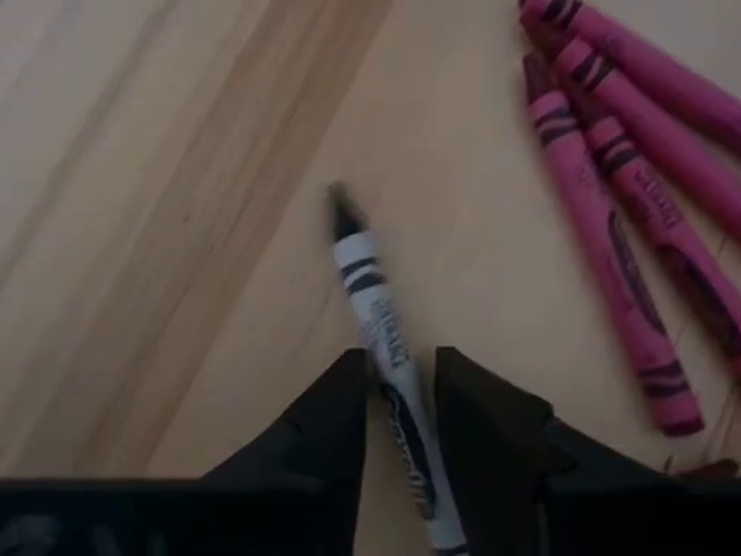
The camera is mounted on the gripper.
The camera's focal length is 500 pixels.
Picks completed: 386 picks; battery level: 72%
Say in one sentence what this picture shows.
A dark two-fingered gripper is positioned around a crayon with a pale wrapper on a wooden surface, with several pink crayons off to the right.
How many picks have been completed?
386 picks
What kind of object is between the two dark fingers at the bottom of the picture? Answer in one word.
Crayon
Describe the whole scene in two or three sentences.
The view looks down on a light wooden surface with darker grain running diagonally on the left. A crayon with a pale grey-white wrapper and a dark tip lies between two black gripper fingers. A group of pink-wrapped crayons lies at the right, and the lighting is dim.
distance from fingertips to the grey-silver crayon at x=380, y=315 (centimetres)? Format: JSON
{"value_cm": 1.5}
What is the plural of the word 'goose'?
Geese
